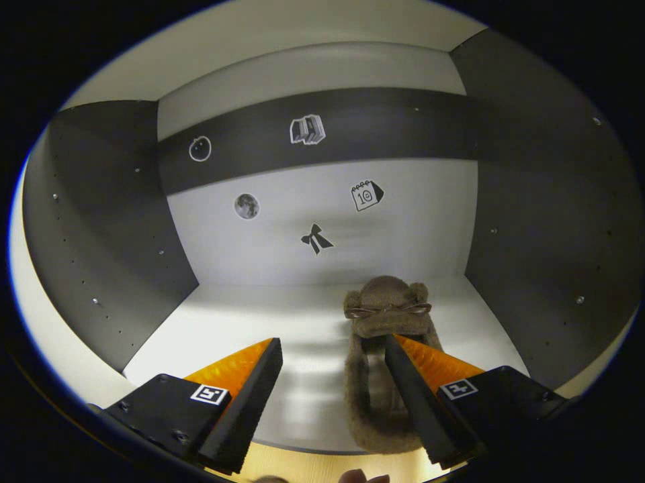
(1) Tell me the distance from the viewpoint to the cabinet shelf at pixel (233, 335).
(a) 110 millimetres (b) 240 millimetres (c) 23 millimetres (d) 51 millimetres
Solution: b
(2) Looking at this photo, what's the depth of the surface at (424, 192)?
(a) 267 millimetres (b) 732 millimetres (c) 523 millimetres (d) 374 millimetres
Solution: a
(3) Do you think the surface at (313, 289) or the surface at (213, 323) is closer to the camera?
(a) the surface at (313, 289) (b) the surface at (213, 323)
Solution: b
